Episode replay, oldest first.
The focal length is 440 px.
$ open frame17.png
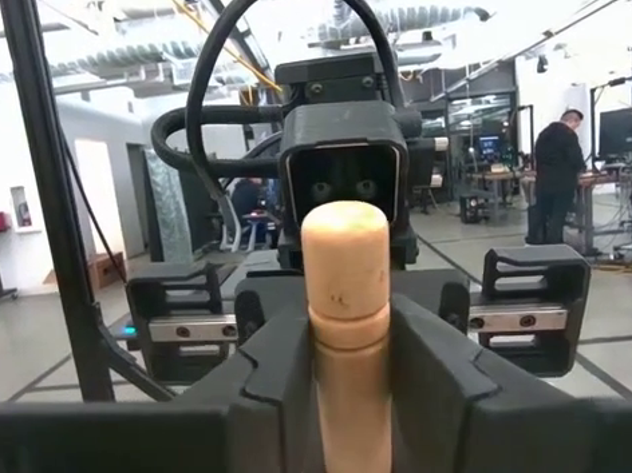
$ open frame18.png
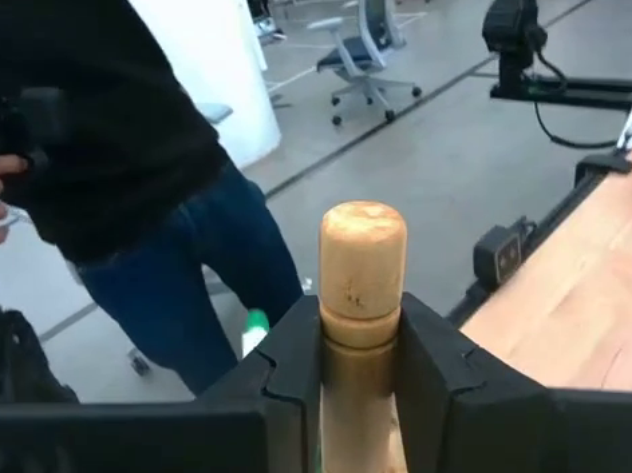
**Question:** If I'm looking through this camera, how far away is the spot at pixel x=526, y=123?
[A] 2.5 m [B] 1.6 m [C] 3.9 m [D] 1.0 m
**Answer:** [A]

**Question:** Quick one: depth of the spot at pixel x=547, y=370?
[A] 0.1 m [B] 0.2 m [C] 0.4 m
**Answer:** [C]

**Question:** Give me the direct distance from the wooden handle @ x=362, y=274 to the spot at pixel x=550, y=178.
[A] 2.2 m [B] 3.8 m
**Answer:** [A]

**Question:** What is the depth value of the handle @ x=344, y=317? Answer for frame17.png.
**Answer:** 0.1 m

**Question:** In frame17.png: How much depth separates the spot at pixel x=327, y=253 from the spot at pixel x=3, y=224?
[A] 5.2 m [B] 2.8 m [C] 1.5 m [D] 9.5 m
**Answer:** [A]

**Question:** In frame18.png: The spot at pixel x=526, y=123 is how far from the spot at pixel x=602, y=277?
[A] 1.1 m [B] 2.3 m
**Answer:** [B]

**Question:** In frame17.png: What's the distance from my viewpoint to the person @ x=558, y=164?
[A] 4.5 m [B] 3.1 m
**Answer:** [A]

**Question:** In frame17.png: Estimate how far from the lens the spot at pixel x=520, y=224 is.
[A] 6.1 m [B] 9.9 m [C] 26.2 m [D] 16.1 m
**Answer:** [A]

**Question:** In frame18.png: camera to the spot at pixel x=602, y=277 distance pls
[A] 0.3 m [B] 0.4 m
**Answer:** [B]

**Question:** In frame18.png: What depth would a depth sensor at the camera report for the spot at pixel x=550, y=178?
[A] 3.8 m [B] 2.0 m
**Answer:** [B]

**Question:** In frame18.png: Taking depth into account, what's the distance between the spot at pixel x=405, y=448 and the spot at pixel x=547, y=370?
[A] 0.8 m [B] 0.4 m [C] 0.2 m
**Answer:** [B]

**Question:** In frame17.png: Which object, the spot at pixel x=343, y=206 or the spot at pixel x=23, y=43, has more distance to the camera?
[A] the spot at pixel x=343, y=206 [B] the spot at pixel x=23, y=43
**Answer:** [B]

